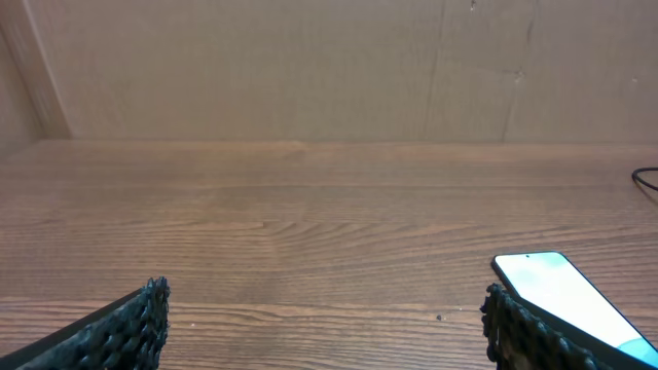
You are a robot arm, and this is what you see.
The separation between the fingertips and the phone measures 303 mm.
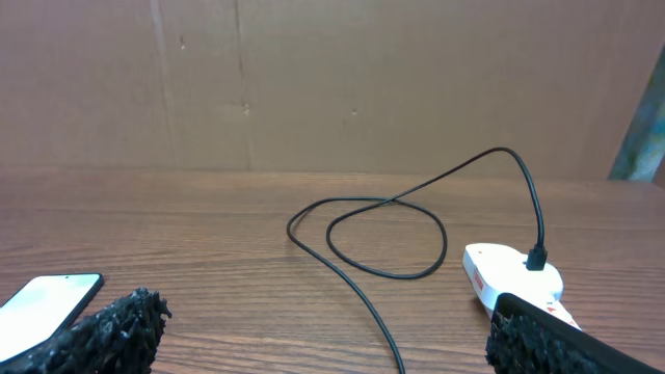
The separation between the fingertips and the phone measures 365 mm.
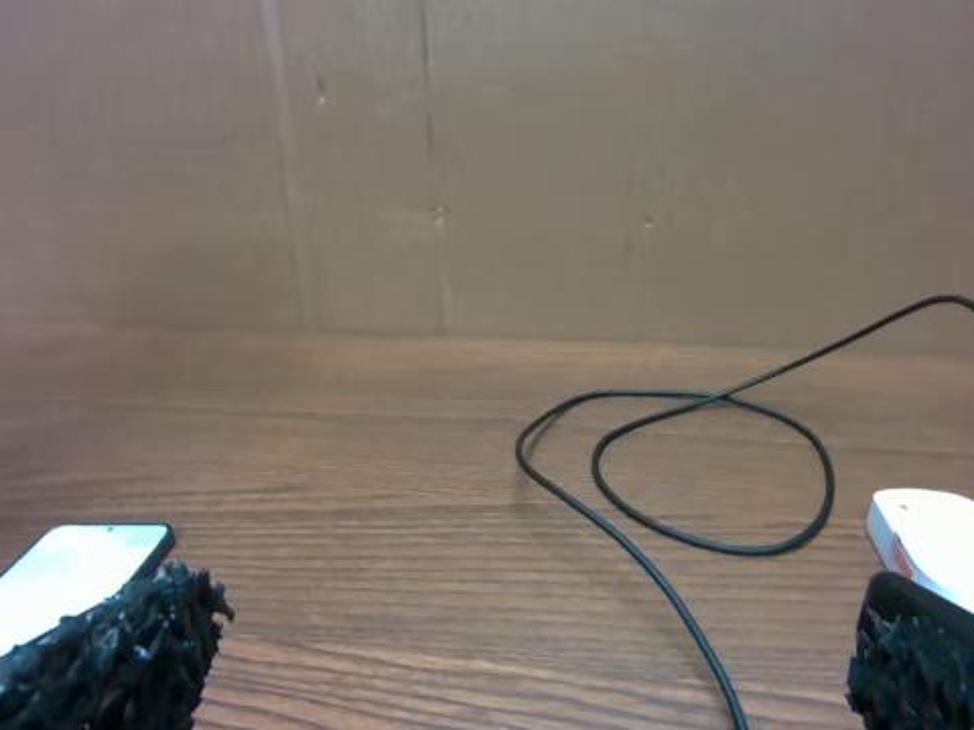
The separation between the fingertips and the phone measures 368 mm.
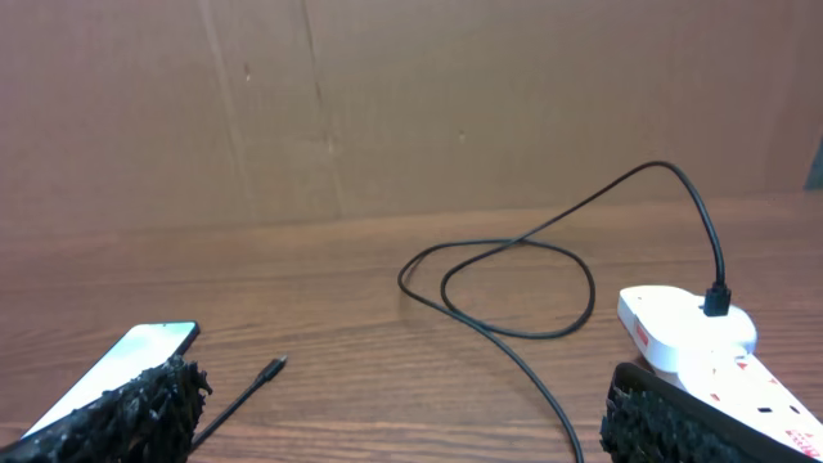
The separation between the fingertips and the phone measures 406 mm.
